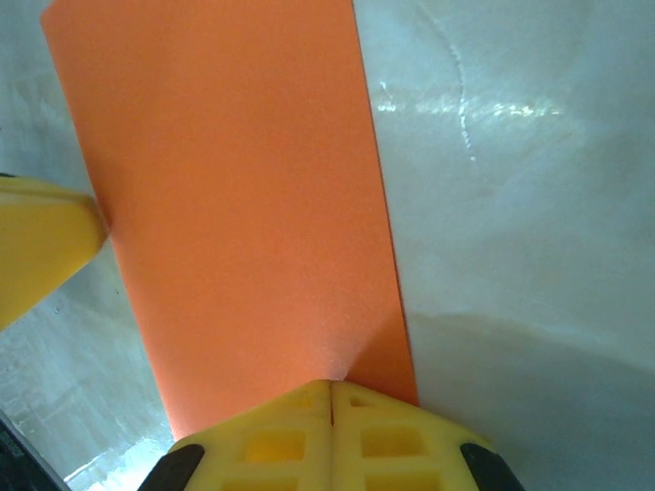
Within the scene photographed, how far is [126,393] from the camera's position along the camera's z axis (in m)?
0.170

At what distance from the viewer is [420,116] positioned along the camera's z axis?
6.2 centimetres

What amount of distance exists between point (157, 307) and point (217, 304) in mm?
33

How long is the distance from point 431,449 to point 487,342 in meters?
0.020

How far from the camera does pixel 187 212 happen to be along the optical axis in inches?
4.14

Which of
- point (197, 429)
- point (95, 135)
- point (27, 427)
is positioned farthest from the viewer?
point (27, 427)

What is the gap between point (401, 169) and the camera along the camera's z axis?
2.63 inches

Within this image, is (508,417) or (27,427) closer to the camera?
(508,417)

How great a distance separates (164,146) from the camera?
10.2cm

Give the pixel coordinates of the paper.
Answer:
(235,204)

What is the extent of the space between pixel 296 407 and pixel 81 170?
0.110m

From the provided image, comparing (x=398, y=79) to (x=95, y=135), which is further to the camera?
(x=95, y=135)

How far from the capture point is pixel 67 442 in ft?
0.848

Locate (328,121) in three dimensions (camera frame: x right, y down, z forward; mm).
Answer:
(0, -23, 72)

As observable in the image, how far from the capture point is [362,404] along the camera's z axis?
0.080m

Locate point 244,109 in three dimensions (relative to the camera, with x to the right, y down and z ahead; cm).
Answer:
(-1.7, -2.9, 8.3)

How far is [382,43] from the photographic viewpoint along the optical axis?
62 mm

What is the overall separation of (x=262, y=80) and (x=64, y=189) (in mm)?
80
